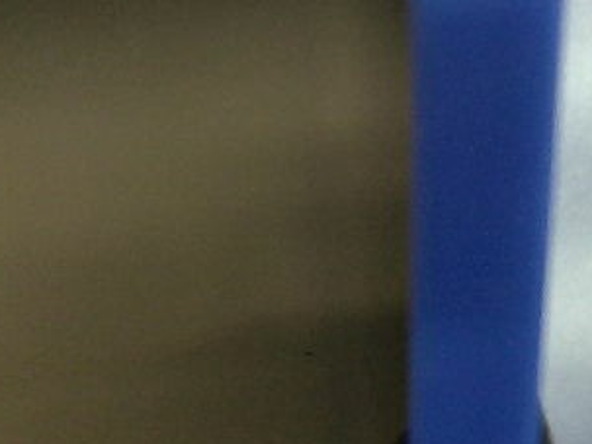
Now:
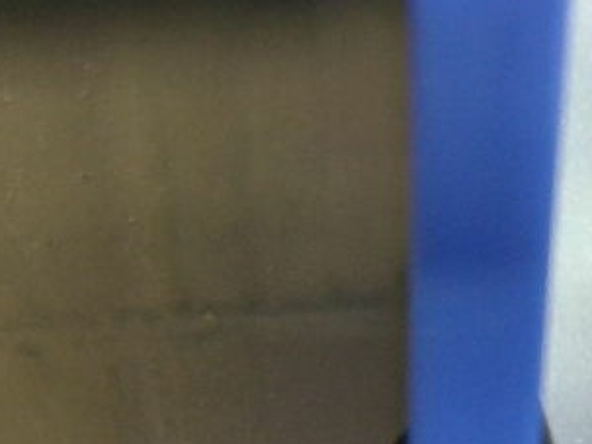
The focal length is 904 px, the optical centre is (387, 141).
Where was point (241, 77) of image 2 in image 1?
out of view
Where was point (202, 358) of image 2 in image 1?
out of view
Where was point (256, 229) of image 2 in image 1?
out of view
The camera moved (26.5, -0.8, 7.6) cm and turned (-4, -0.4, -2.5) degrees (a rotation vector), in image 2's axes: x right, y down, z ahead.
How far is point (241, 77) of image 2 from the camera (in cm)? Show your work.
In image 1: out of view, so can't triangulate
Depth ≈ 19.6 cm
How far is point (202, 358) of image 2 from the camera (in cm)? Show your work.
In image 1: out of view, so can't triangulate
Depth ≈ 22.0 cm
